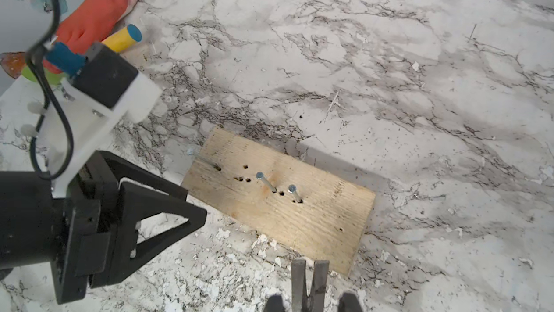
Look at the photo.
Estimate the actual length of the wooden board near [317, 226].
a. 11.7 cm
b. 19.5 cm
b. 19.5 cm
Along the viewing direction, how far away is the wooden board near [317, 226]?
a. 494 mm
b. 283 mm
b. 283 mm
